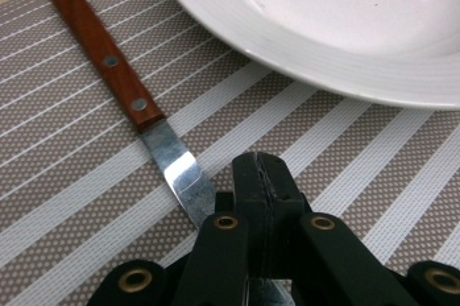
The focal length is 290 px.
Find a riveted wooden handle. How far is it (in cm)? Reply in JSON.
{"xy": [106, 56], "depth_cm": 13.0}
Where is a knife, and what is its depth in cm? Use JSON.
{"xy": [193, 187], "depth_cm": 11.2}
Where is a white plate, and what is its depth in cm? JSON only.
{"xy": [439, 46], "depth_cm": 13.5}
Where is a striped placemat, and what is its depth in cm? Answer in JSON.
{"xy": [66, 210], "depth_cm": 10.6}
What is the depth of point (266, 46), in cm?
10.1
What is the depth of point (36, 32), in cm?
14.2
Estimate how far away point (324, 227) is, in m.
0.07
